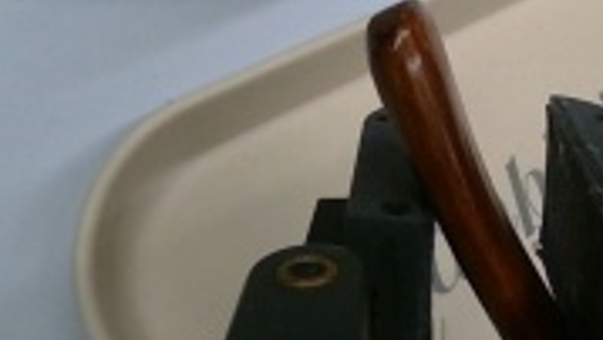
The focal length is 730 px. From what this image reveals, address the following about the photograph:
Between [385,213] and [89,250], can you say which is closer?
[385,213]

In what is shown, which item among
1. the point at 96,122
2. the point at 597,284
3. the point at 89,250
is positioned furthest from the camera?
the point at 96,122

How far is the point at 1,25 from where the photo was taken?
0.504 ft

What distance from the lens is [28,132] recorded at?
147 mm

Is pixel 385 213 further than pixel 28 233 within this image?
No

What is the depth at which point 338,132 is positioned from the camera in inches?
6.09

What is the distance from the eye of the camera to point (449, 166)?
8.4 cm

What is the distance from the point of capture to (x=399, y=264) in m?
0.081

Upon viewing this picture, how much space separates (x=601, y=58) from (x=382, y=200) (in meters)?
0.118

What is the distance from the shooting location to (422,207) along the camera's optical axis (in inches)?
3.32

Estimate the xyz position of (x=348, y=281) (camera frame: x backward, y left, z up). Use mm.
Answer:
(-74, -5, -11)

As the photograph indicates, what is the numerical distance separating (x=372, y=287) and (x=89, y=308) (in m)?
0.060

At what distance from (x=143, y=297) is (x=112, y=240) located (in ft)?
0.037

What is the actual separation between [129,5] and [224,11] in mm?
19

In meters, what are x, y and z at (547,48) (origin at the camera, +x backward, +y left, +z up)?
(-0.174, -0.061, 0.030)

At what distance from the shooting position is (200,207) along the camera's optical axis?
0.470 feet

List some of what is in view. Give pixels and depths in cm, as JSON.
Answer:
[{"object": "handle", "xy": [453, 163], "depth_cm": 8.4}]

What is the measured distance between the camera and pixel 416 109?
0.275ft
